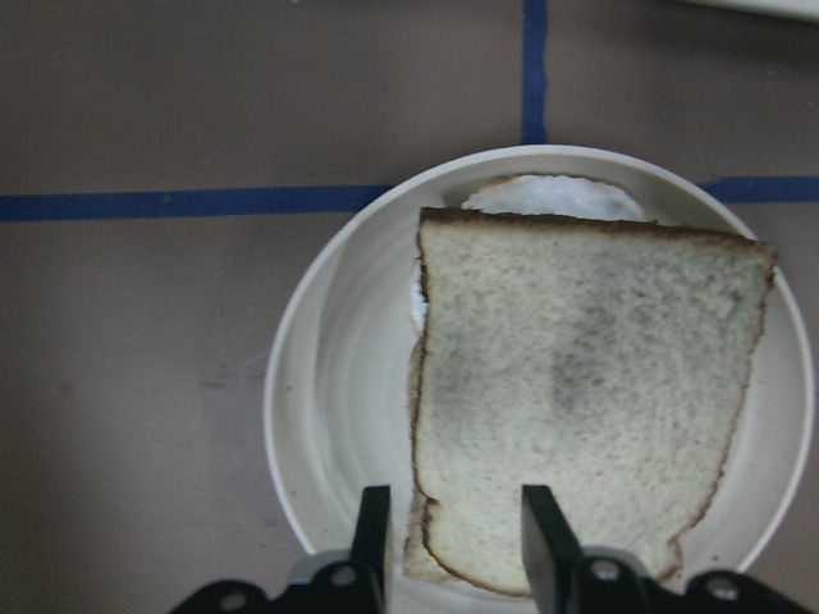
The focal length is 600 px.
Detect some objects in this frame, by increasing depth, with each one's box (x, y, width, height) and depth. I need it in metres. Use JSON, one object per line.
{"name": "white bread slice", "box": [406, 209, 369, 387], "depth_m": 0.190}
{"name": "fried egg", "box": [412, 174, 237, 160], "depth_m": 0.203}
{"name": "white plate", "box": [265, 146, 548, 468], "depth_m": 0.233}
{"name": "white bread slice", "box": [403, 343, 50, 240], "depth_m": 0.234}

